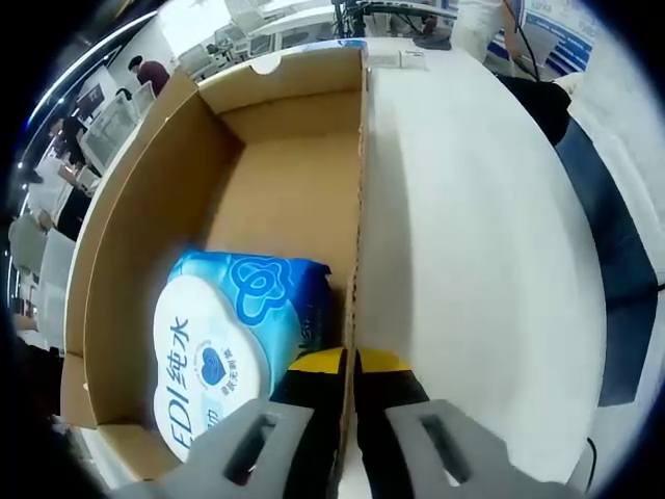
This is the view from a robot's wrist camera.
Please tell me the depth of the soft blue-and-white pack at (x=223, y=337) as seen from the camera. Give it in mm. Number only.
73
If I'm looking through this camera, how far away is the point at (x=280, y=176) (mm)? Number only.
181
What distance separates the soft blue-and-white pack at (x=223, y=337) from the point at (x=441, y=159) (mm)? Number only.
204
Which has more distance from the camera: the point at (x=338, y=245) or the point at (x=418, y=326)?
point at (x=338, y=245)
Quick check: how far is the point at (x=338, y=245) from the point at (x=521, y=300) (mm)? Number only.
143
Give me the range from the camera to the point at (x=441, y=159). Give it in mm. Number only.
171
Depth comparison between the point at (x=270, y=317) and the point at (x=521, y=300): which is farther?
point at (x=521, y=300)
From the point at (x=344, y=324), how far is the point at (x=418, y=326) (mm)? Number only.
46
